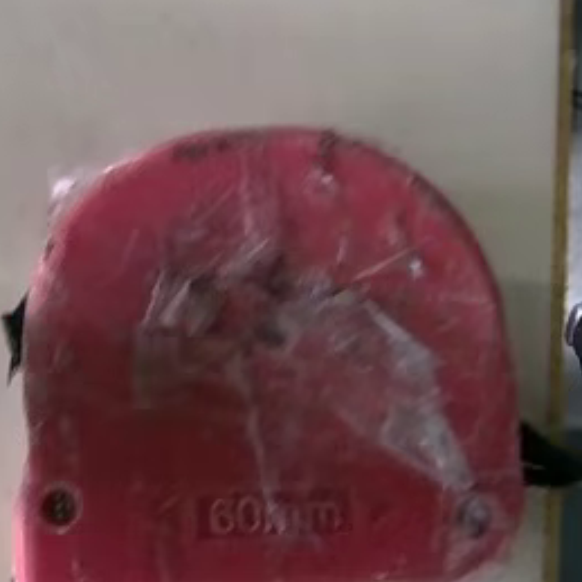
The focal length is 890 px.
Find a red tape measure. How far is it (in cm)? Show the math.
Location: (261, 365)
Edges: (24, 408), (505, 330)
Size in pixels = √((505 − 24)² + (408 − 330)²) = 487 px
Actual size ≈ 5.4 cm
Depth = focal length × actual size / size in pixels = 890 × 5.4 / 487 = 9.9 cm
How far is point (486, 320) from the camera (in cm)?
9.8
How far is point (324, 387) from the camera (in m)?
0.096
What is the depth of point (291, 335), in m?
0.097
